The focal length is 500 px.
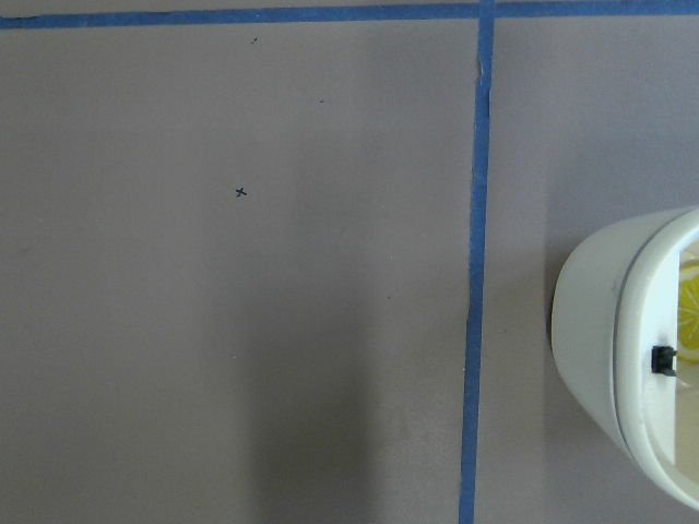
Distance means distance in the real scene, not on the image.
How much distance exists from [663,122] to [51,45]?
43.2 cm

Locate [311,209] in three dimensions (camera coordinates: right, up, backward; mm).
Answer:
(-27, 36, -352)

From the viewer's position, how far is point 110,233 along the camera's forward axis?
1.213ft

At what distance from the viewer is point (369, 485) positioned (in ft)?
1.155

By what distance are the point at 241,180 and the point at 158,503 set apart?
0.244 metres

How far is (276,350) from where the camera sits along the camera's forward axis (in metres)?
0.357

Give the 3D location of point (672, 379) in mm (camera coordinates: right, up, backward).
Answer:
(134, -50, -210)

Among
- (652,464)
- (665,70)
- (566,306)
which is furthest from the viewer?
(665,70)

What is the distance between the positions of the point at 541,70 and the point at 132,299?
12.84 inches

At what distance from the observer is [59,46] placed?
37.2 centimetres

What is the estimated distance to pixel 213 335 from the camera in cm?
36.3

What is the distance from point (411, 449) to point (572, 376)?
0.407 feet

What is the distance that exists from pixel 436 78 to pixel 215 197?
0.174m

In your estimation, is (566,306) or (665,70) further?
(665,70)

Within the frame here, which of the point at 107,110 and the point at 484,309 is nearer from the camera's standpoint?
the point at 484,309

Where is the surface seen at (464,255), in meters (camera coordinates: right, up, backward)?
(0.077, 0.003, -0.341)

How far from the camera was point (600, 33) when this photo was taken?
329mm

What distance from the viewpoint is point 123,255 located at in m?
0.369

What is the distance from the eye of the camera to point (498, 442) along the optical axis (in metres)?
0.342

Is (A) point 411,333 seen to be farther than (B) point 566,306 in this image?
Yes

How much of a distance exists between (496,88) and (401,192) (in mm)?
93

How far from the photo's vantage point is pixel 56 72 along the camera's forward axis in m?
0.372

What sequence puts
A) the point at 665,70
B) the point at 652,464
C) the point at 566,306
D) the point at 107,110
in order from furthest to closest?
1. the point at 107,110
2. the point at 665,70
3. the point at 566,306
4. the point at 652,464
